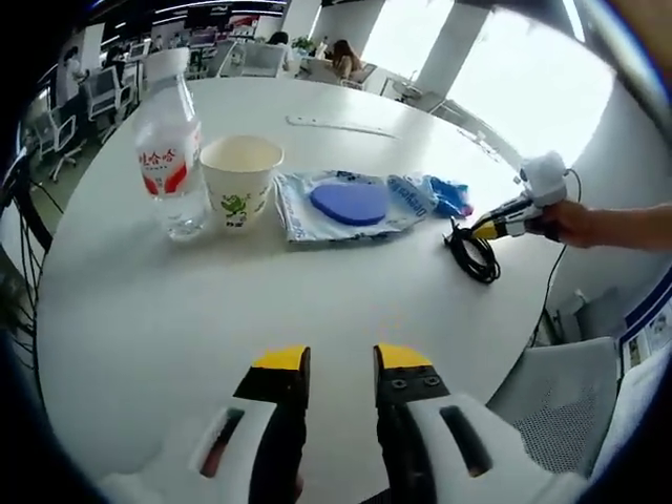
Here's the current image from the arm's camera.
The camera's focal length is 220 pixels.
greater camera distance (the spot at [168, 350], the spot at [291, 75]) = spot at [291, 75]
d_depth(the spot at [226, 92], the spot at [391, 405]) (inches) = 16.4
distant one of the spot at [462, 338], the spot at [490, 286] = spot at [490, 286]
lens-to-spot at [489, 109] distance (inches) = 69.6
